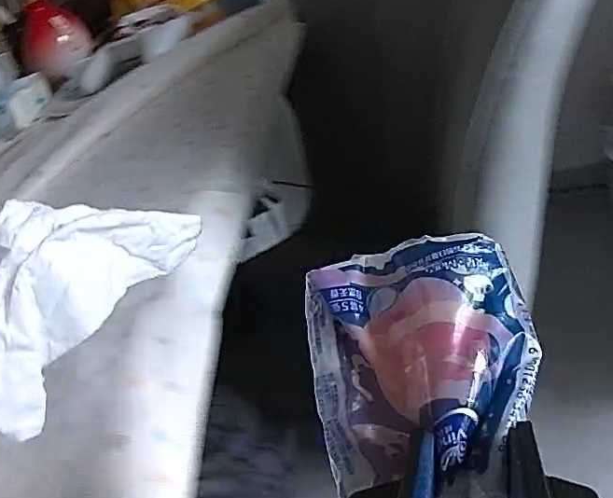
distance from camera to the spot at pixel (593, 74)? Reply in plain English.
The depth is 103.3 cm.
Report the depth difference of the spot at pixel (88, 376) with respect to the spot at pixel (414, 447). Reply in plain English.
16.6 cm farther.
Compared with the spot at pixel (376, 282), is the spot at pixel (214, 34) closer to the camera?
no
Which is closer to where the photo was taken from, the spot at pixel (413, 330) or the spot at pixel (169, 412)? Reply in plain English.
The spot at pixel (413, 330).
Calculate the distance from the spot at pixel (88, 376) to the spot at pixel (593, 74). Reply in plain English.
111.2 cm or so.
